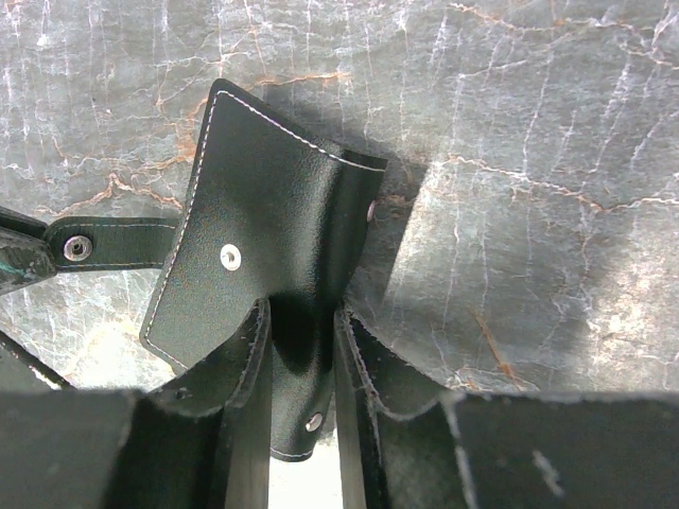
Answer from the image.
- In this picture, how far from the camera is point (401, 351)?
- Point (401, 351) sits about 14.7 centimeters away.
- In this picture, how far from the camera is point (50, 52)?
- Point (50, 52) sits about 20.5 centimeters away.
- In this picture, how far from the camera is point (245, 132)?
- Point (245, 132) sits about 13.8 centimeters away.
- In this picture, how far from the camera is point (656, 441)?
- Point (656, 441) sits about 3.4 centimeters away.
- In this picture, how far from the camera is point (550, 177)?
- Point (550, 177) sits about 12.4 centimeters away.
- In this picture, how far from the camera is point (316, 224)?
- Point (316, 224) sits about 12.7 centimeters away.
